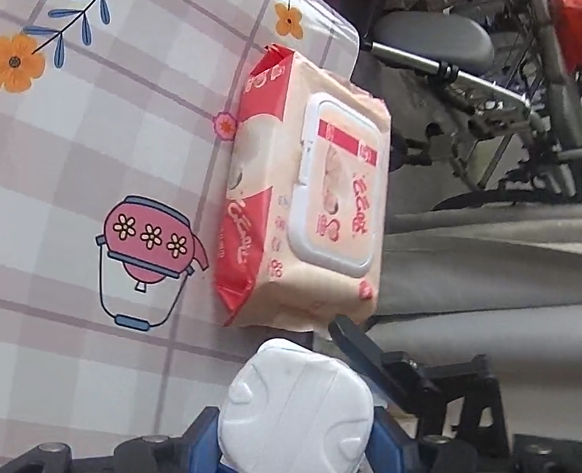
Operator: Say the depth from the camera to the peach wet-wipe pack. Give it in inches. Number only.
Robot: 11.5
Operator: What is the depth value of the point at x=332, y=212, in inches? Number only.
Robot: 12.1
